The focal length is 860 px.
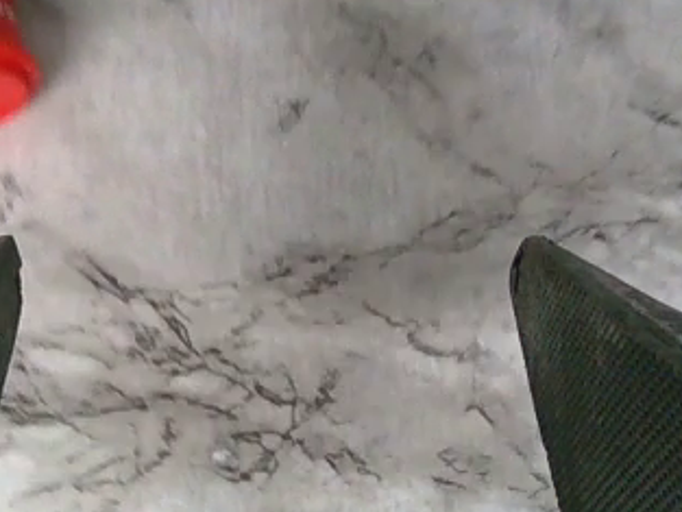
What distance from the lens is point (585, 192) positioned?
241 millimetres

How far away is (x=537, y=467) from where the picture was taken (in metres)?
0.23

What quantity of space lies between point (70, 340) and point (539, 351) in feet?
0.44

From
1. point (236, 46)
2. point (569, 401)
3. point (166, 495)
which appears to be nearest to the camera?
point (569, 401)

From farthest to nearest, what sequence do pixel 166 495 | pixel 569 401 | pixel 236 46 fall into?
1. pixel 236 46
2. pixel 166 495
3. pixel 569 401

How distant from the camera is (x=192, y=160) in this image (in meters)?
0.23

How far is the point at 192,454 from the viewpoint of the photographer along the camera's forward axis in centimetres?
22.3

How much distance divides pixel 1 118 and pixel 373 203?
10.5 centimetres

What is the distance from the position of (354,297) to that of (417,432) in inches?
1.50

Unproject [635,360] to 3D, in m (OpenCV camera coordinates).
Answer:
(0.034, 0.012, 0.104)

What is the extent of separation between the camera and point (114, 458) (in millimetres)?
221

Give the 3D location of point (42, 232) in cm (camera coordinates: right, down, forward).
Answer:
(-8.1, -0.6, 22.9)

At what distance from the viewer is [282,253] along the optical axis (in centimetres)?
23.3

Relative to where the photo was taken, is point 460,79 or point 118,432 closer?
point 118,432

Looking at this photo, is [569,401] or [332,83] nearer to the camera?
[569,401]

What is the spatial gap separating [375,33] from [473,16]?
1.16 inches

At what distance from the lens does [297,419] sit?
0.742 ft

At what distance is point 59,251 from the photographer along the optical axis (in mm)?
228

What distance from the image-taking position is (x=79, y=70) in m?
0.24

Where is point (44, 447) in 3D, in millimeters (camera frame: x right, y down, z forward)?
(-76, 49, 220)

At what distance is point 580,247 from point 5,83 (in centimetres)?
15.9

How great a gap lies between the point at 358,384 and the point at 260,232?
4.8 cm

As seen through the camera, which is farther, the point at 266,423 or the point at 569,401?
the point at 266,423
